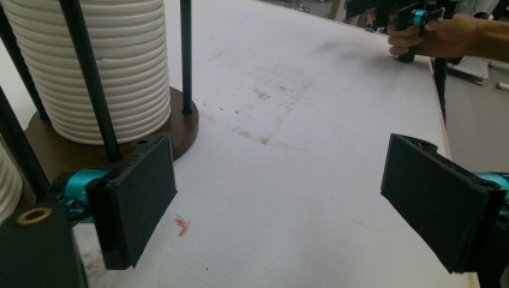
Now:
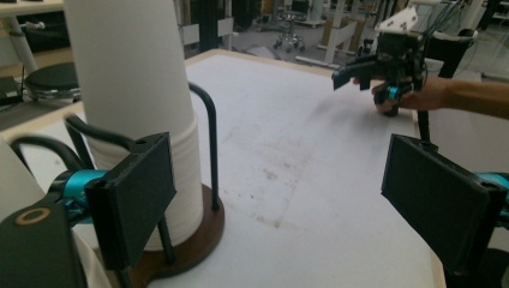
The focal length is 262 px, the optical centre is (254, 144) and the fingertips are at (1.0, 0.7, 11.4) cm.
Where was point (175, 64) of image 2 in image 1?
out of view
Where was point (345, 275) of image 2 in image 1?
[346, 199]
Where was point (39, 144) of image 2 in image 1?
out of view
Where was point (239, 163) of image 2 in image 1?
[225, 80]
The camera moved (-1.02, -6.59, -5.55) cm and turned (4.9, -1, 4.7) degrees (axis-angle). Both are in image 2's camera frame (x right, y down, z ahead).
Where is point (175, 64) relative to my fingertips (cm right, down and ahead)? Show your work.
Match in image 1: out of view, so can't triangulate
Depth ≈ 15.8 cm
Right of the camera = (x − centre x) × depth / focal length = (175 − 254) × 15.8 / 262 = -4.8 cm
Down from the camera = (y − centre y) × depth / focal length = (64 − 144) × 15.8 / 262 = -4.8 cm
Offset = (right, down, depth) − fingertips = (-4.8, -4.8, 15.8) − (1.0, 0.7, 11.4) = (-5.8, -5.5, 4.4) cm
Between the fingers? no
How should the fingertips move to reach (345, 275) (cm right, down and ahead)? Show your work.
Match in image 1: (346, 199)
Lens distortion: small
Without the rotation = (346, 199) rotated by (-4.9, 1, -4.7) degrees = (358, 215)
Disparity in y = 215 − 275 = -60 px
Pixels from centre = 215 − 144 = 71 px
Depth = (focal length × move down − pixels from centre × move ahead) / disparity = (262 × (-6.59) − 71 × (-5.55)) / (-60) = (-1726.58 − (-394.05)) / (-60) = -1332.53 / (-60) = 22.2 cm
Right of the camera ≈ 7.8 cm
Down from the camera ≈ 11.2 cm
Offset = (right, down, depth) − fingertips = (7.8, 11.2, 22.2) − (1.0, 0.7, 11.4) = (6.8, 10.5, 10.8) cm
Between the fingers? no
